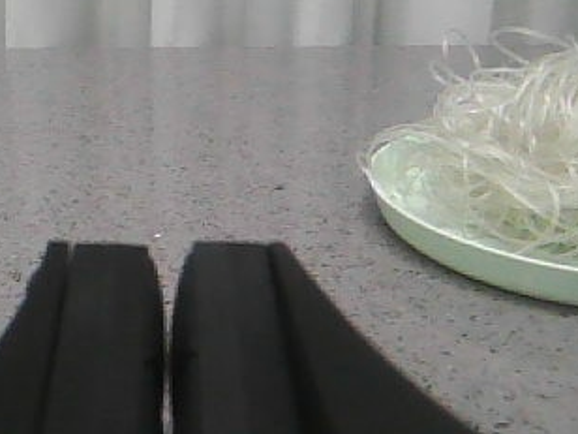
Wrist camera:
<question>Can you tell if pixel x=44, y=262 is closer to the camera than pixel x=259, y=233? Answer yes or no.</question>
<answer>Yes.</answer>
<question>Can you tell if pixel x=438, y=389 is closer to the camera than pixel x=122, y=40? Answer yes or no.</question>
<answer>Yes.</answer>
<question>Can you tell if pixel x=331, y=31 is closer to the camera than pixel x=413, y=292? Answer yes or no.</question>
<answer>No.</answer>
<question>What's the camera depth reading for pixel x=344, y=365?</question>
<answer>9 centimetres.</answer>
<question>Pixel x=331, y=31 to pixel x=259, y=233, how far?</question>
<answer>42 centimetres.</answer>
